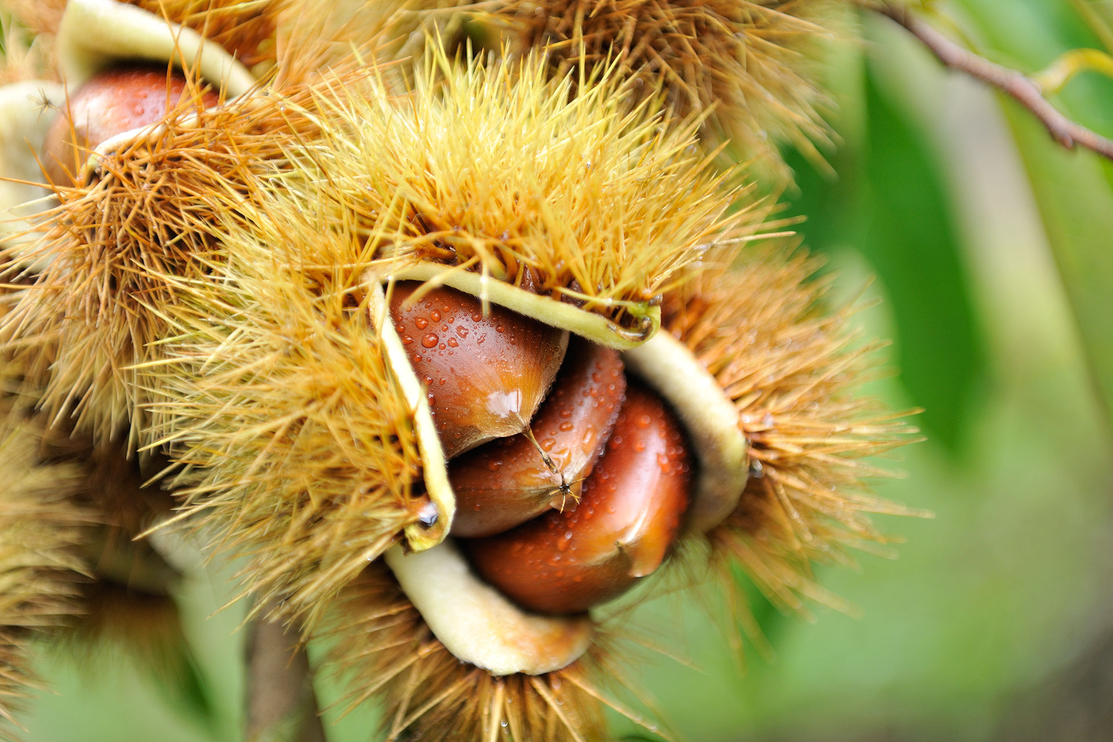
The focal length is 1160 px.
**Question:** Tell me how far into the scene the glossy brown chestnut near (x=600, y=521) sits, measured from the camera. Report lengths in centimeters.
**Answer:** 13.6 cm

